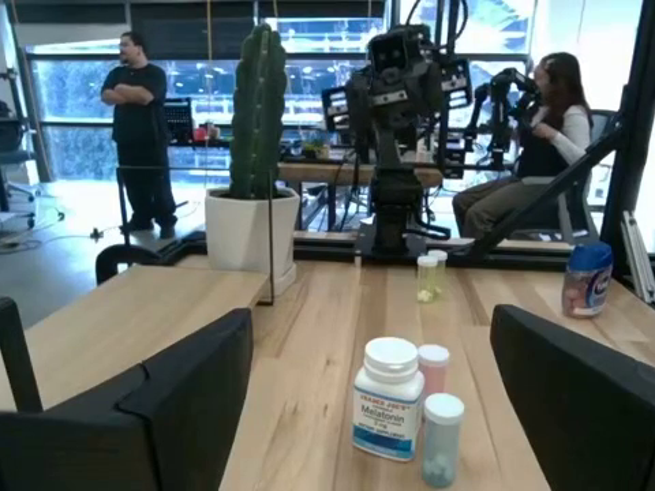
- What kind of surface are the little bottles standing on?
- They are standing on a light-coloured wooden tabletop with visible planks.
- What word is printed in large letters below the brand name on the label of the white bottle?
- Melatonin
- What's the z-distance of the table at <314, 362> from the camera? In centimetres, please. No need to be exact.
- 47 centimetres.
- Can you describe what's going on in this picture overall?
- Several small bottles and containers stand on a workbench between the dark fingers of a gripper, with a potted cactus and a black robot arm behind them. In the background, a person in dark clothes stands with crossed arms and another person with long hair sits on a chair. Large windows line the back of the room.
